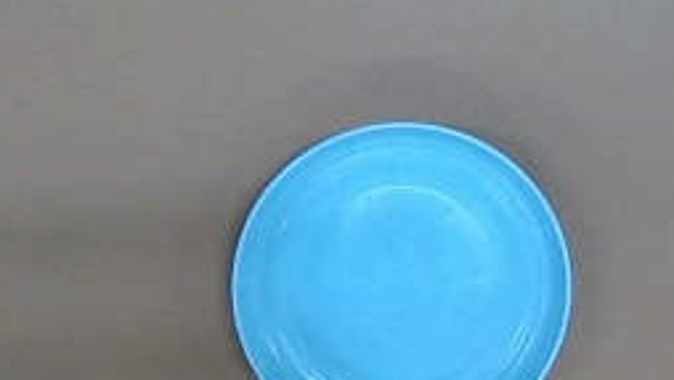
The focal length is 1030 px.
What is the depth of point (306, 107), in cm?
60.6
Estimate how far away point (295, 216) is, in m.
0.61
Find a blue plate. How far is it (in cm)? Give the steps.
Location: (399, 288)
Edge pixels: (232, 288), (571, 288)
Size in the image = 571 − 232 = 339 px
Real size ≈ 19.7 cm
Distance = focal length × real size / size in the image = 1030 × 19.7 / 339 = 59.9 cm
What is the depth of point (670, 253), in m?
0.61
